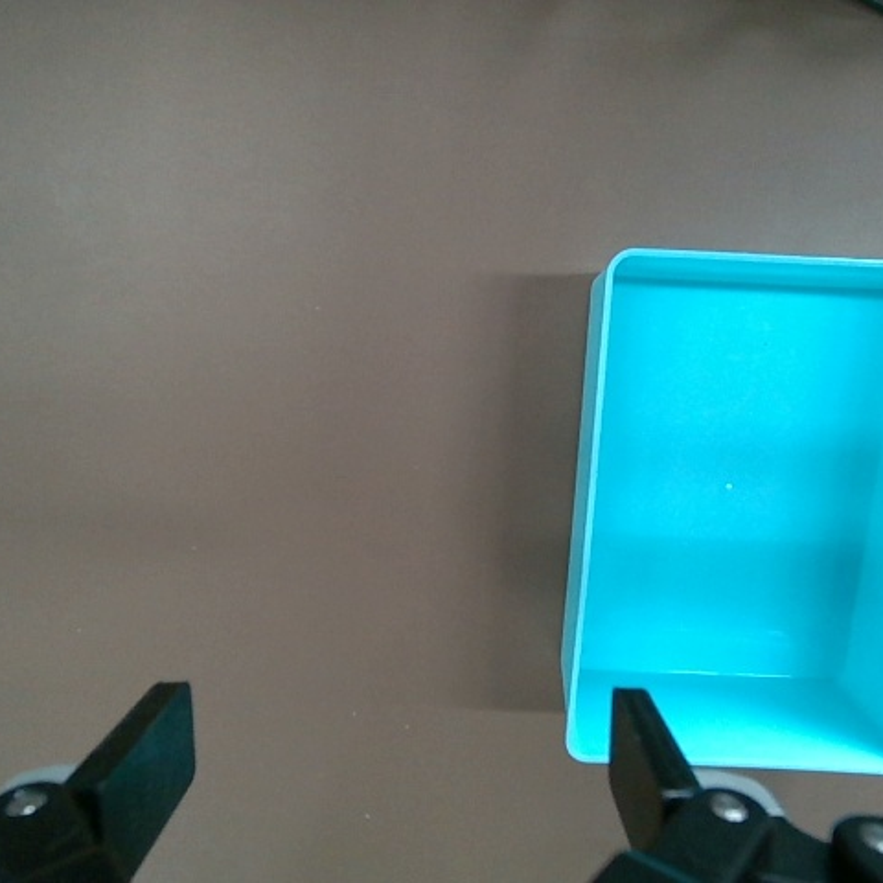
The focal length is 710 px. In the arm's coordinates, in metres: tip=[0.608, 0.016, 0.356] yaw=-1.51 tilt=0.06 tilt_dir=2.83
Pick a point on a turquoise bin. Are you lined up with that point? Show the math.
Turquoise bin: pixel (795, 418)
Spot straight below the gripper: (446, 440)
Error right in the picture ≈ 0.250 m
Error up in the picture ≈ 0.014 m
Picture right, in the arm's axes = (cos(yaw), sin(yaw)) = (cos(-1.51), sin(-1.51)) = (0.061, -0.998)
Picture up, in the arm's axes = (-sin(yaw), cos(yaw)) = (0.998, 0.061)
Move = error right * picture right + error up * picture up = 0.250 * (0.061, -0.998) + 0.014 * (0.998, 0.061) = (0.029, -0.249) m
New position = tip + move = (0.608, 0.016) + (0.029, -0.249) = (0.637, -0.233) m
Length of the move = sqrt(0.029^2 + (-0.249)^2) = 0.251 m
Lined up (within 0.02 m)? 0.251 >= 0.02, so no
